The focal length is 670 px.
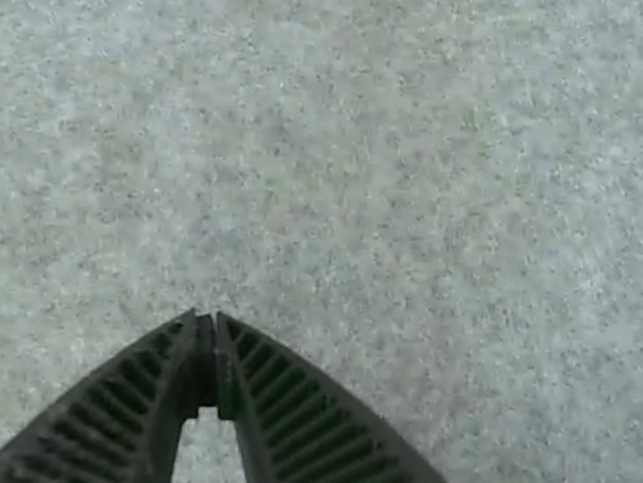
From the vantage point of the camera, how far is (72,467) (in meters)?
0.09

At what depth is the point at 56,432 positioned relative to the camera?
95mm

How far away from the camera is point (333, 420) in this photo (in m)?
0.10

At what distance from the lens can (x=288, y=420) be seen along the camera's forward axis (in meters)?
0.10

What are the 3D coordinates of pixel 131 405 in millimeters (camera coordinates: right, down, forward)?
(-30, 26, 106)

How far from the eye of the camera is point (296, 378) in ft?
0.38

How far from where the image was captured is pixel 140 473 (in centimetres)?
9.3

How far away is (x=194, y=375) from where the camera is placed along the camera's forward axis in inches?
4.88

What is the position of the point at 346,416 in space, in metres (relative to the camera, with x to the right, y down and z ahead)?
(0.004, 0.027, 0.103)

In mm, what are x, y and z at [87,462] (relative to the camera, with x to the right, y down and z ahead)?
(-32, 30, 91)

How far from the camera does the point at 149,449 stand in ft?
0.32

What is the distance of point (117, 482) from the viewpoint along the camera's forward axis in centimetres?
8.9
